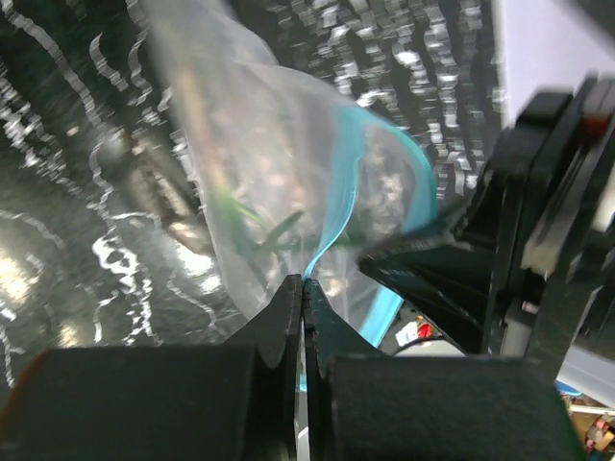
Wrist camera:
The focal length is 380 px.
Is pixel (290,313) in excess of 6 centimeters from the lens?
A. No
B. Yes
B

